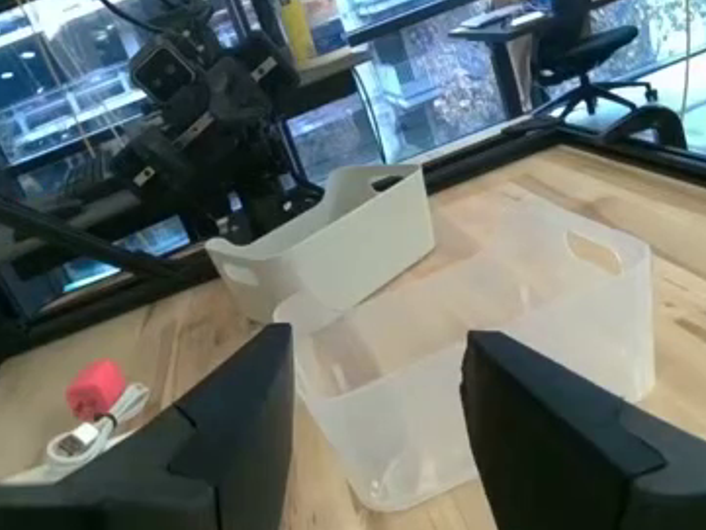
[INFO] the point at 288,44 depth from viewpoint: 46.8 in
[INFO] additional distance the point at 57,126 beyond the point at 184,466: 133.7 in
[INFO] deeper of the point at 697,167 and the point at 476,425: The point at 697,167
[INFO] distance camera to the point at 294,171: 31.1 in
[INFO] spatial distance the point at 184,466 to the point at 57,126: 151.8 in
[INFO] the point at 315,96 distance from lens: 46.3 in
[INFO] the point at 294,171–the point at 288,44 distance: 19.8 in
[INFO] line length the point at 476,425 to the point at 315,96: 44.6 in
